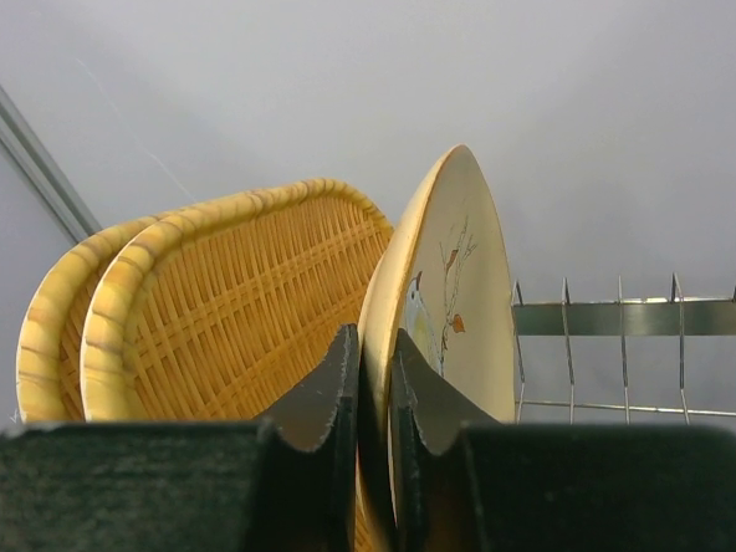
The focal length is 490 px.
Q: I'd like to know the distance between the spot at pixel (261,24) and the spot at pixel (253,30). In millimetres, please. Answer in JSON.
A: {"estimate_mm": 10}
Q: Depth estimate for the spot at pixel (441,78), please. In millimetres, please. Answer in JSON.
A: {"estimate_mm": 365}
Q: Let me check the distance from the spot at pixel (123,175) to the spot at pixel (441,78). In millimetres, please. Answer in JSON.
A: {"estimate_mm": 385}
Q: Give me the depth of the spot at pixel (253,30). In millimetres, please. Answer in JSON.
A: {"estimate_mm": 395}
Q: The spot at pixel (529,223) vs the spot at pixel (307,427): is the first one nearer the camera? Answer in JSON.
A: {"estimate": false}
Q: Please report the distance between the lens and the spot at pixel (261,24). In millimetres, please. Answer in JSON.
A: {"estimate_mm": 389}
